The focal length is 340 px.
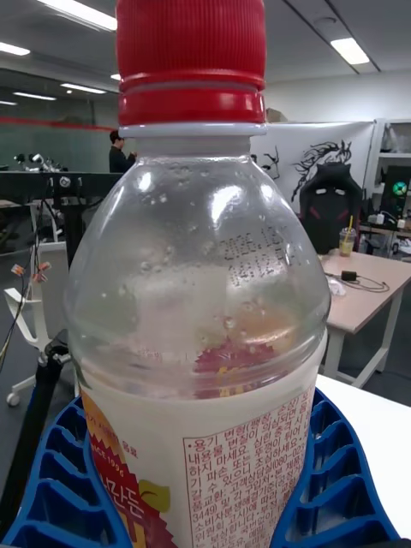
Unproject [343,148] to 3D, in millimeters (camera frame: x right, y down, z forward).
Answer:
(2226, -2039, 5336)

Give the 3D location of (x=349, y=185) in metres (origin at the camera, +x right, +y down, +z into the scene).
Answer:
(1.217, -0.762, 2.803)

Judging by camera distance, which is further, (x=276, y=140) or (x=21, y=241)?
(x=276, y=140)

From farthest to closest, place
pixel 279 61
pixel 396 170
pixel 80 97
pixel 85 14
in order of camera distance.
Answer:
pixel 80 97
pixel 279 61
pixel 85 14
pixel 396 170

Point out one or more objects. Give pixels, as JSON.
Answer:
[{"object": "bottle", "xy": [197, 342]}]

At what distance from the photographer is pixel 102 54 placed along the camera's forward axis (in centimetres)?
551.8

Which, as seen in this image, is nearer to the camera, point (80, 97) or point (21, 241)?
point (21, 241)

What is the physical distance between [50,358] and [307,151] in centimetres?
588.6

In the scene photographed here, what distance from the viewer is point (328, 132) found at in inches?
213.06

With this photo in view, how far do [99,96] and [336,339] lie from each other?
285.88 inches

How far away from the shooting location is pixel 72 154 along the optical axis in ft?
22.05

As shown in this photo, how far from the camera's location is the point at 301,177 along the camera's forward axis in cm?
582.4

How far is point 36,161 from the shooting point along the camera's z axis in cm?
508.8

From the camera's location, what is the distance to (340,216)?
2.81m

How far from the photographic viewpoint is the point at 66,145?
663.2 centimetres

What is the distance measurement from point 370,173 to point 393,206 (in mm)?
2593

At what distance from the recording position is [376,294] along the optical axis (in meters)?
1.50

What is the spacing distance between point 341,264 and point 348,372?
786 millimetres
